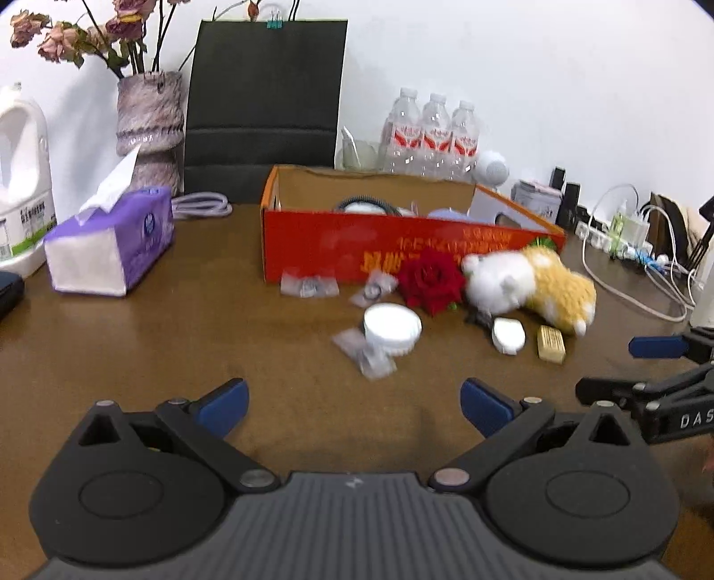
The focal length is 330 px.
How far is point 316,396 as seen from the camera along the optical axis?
0.627 ft

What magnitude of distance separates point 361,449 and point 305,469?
32mm

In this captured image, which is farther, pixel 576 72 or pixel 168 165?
pixel 576 72

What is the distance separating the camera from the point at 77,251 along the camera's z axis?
8.58 inches

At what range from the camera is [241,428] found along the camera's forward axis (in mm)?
163

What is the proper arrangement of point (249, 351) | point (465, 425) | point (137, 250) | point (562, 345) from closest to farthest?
point (465, 425)
point (249, 351)
point (562, 345)
point (137, 250)

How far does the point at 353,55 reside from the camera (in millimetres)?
518

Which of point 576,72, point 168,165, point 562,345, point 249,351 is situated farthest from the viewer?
point 576,72

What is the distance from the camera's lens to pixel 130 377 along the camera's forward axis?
17.7 cm

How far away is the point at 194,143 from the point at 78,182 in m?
0.371

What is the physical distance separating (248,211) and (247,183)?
6.2 cm

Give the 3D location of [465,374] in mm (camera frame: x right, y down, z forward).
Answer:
(76, 53, 219)

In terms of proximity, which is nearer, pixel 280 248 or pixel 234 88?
pixel 280 248

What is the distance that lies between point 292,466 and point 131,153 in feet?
1.125

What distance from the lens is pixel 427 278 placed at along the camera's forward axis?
27.6 centimetres

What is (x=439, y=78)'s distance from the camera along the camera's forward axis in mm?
560

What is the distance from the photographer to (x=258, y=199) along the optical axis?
52.4 centimetres

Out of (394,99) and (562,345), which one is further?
(394,99)

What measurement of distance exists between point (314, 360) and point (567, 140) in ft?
2.767

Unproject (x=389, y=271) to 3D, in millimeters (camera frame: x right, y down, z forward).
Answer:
(31, -25, 307)

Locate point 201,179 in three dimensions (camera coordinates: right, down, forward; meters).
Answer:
(-0.254, -0.197, 0.484)

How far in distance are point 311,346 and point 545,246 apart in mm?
273

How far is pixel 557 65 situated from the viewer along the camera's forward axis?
54.6 centimetres
